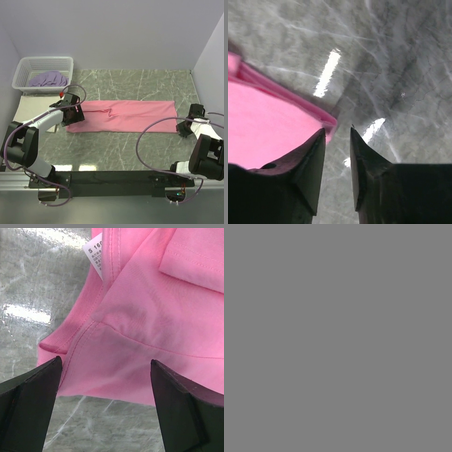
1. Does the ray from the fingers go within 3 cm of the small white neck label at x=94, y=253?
No.
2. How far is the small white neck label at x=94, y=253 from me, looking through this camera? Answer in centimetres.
14.1
